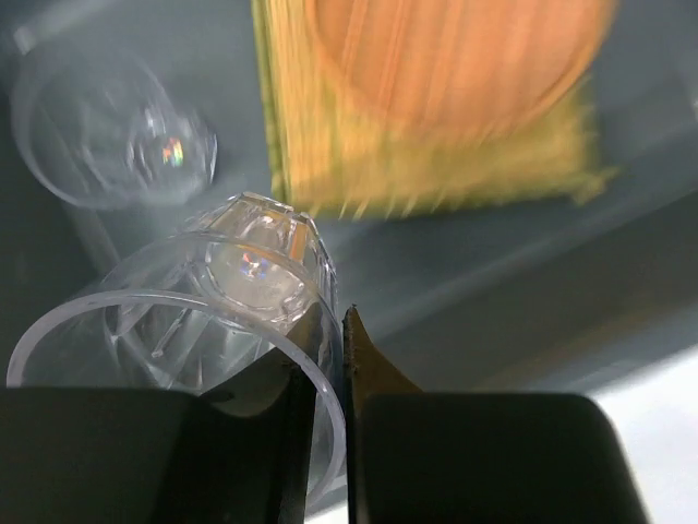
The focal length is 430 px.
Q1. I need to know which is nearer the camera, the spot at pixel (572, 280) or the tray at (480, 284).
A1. spot at pixel (572, 280)

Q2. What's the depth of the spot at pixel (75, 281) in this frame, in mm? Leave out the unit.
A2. 302

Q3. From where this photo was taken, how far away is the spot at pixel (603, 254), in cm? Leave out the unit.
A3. 24.0

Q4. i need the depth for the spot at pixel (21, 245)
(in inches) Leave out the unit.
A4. 11.2

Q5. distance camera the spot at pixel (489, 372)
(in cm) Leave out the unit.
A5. 18.2

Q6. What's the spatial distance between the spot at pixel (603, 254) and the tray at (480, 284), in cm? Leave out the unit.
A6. 7.5

